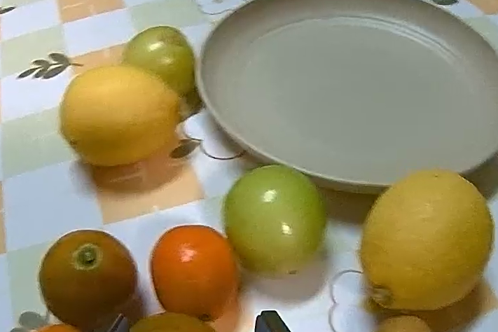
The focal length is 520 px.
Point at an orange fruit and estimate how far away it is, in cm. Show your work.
Position in the image: (193, 267)
Edge pixels: (150, 272), (237, 272)
Apparent span = 237 - 150 = 87 px
Actual span: about 3.7 cm
Distance = focal length * actual span / apparent span = 520 * 3.7 / 87 = 22.1 cm
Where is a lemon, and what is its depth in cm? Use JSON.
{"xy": [426, 232], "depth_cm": 18.9}
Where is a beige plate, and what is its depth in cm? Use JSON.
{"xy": [356, 86], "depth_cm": 31.5}
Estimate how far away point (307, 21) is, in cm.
35.7
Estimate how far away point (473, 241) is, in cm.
18.7
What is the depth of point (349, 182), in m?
0.238
